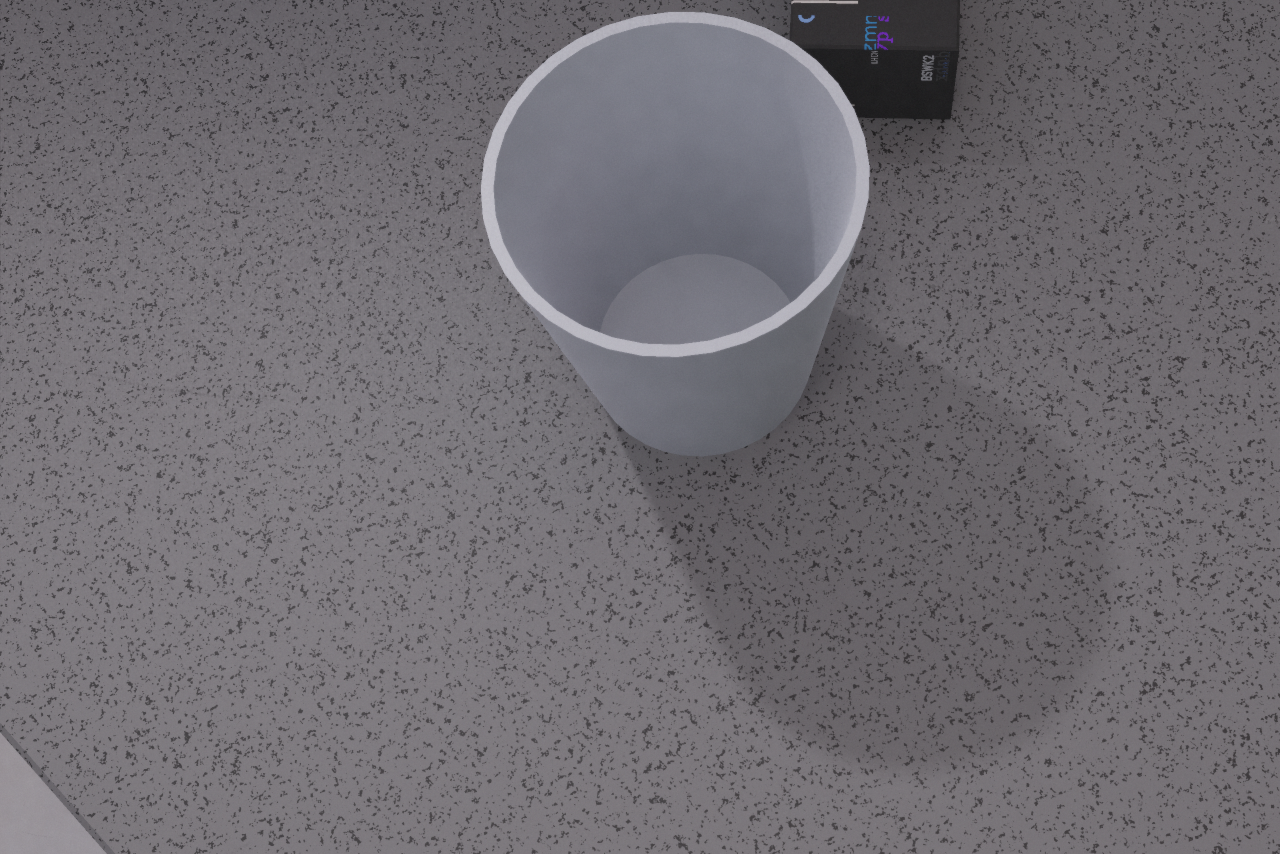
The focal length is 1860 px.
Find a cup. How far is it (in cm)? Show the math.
Position in the image: (680, 219)
Edge pixels: (599, 401), (733, 18)
Size in the image = √((733 - 599)² + (401 - 18)²) = 406 px
True size ≈ 10.3 cm
Distance = focal length · true size / size in the image = 1860 · 10.3 / 406 = 47.2 cm
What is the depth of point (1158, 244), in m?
0.527
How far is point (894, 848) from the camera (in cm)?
47.3
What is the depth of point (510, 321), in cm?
53.7
